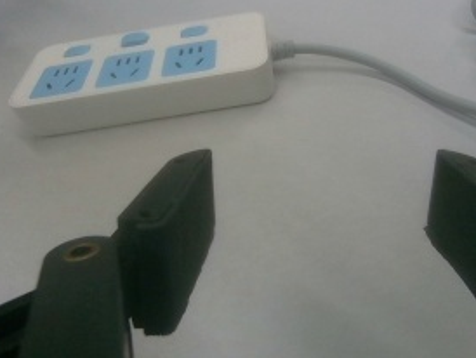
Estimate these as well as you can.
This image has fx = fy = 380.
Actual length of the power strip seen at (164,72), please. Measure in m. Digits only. 0.166
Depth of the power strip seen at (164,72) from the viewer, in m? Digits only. 0.235
